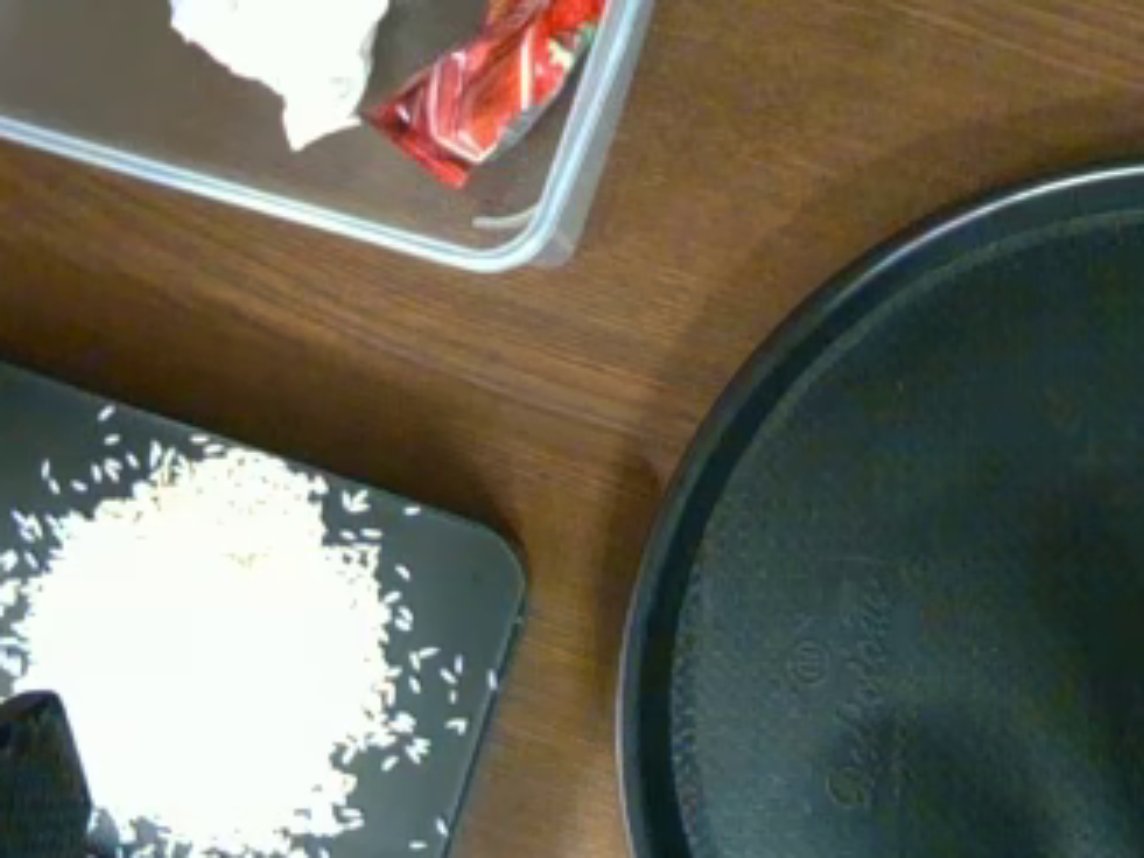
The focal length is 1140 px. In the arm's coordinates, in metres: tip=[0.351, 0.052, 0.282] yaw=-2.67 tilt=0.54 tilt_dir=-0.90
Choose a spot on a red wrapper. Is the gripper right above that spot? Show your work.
Red wrapper: at (474, 99)
Spot straight below the gripper: (742, 514)
Gap right in the picture ≈ -0.087 m
Gap up in the picture ≈ 0.135 m
Picture right, in the arm's axes = (cos(yaw), sin(yaw)) = (cos(-2.67), sin(-2.67)) = (-0.891, -0.454)
Picture up, in the arm's axes = (-sin(yaw), cos(yaw)) = (0.454, -0.891)
Move = gap right × picture right + gap up × picture up = -0.087 × (-0.891, -0.454) + 0.135 × (0.454, -0.891) = (0.139, -0.081) m
New position = tip + move = (0.351, 0.052) + (0.139, -0.081) = (0.490, -0.029) m
Length of the move = √(0.139² + (-0.081)²) = 0.161 m
Lined up (within 0.02 m)? 0.161 ≥ 0.02, so no
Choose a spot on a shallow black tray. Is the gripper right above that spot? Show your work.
Shallow black tray: at (1135, 453)
Spot straight below the gripper: (742, 514)
Gap right in the picture ≈ 0.129 m
Gap up in the picture ≈ 0.022 m
Picture right, in the arm's axes = (cos(yaw), sin(yaw)) = (cos(-2.67), sin(-2.67)) = (-0.891, -0.454)
Picture up, in the arm's axes = (-sin(yaw), cos(yaw)) = (0.454, -0.891)
Move = gap right × picture right + gap up × picture up = 0.129 × (-0.891, -0.454) + 0.022 × (0.454, -0.891) = (-0.105, -0.078) m
New position = tip + move = (0.351, 0.052) + (-0.105, -0.078) = (0.246, -0.026) m
Length of the move = √((-0.105)² + (-0.078)²) = 0.131 m
Lined up (within 0.02 m)? 0.131 ≥ 0.02, so no
